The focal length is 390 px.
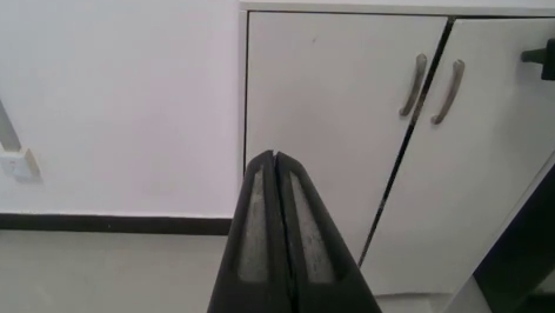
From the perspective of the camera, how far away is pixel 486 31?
481mm

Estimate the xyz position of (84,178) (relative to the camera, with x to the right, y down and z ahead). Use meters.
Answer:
(-0.482, 0.053, 0.919)

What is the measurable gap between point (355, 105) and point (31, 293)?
894mm

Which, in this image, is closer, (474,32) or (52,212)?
(474,32)

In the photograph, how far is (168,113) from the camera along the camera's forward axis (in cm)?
81.7

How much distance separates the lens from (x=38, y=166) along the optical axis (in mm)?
886

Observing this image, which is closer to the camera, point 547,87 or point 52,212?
point 547,87

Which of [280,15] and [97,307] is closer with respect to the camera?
[280,15]

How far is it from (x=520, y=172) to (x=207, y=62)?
1.851 feet

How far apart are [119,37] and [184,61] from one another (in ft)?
0.411

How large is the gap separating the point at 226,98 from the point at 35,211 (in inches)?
24.83

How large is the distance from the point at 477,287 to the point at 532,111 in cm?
62.9

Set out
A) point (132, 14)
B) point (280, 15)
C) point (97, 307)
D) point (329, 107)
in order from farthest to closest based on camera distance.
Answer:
point (97, 307), point (132, 14), point (329, 107), point (280, 15)

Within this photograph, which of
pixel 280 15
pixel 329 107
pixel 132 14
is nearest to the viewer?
pixel 280 15

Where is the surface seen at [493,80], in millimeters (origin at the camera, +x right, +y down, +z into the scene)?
(272, -95, 523)

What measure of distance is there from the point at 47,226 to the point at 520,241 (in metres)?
1.170

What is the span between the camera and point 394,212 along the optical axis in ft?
2.214

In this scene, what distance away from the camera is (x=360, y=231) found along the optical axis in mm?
702

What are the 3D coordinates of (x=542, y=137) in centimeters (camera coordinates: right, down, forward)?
(37.8, -2.7, 59.0)

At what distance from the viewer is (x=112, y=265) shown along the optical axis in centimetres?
96.2

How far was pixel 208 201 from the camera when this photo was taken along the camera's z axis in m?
0.997

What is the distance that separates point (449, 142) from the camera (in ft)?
1.917

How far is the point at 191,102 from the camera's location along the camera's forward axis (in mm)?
806
